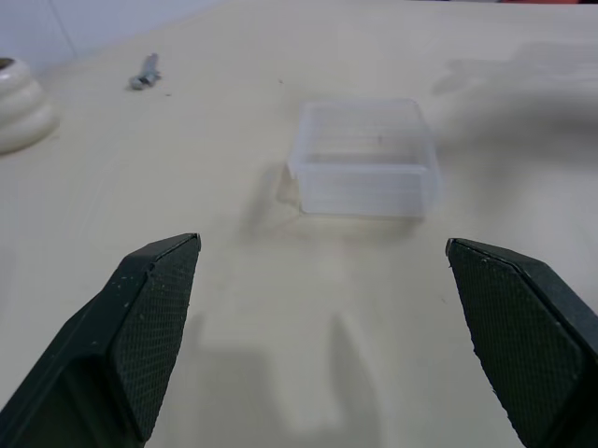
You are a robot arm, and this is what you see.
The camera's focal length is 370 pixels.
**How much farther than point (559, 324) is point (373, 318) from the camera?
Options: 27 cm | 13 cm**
13 cm

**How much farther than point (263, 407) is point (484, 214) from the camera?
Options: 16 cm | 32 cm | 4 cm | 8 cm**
8 cm

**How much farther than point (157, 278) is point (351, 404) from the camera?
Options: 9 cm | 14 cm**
9 cm

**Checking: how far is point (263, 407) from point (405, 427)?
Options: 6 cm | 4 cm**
6 cm

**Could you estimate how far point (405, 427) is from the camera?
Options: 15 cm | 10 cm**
15 cm

